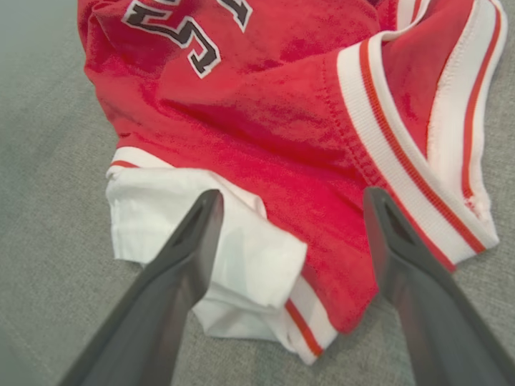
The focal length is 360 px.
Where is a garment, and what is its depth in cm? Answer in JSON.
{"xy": [291, 66], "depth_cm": 14.8}
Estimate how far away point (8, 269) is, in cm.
20.9
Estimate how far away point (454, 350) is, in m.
0.063
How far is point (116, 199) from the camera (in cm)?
17.4
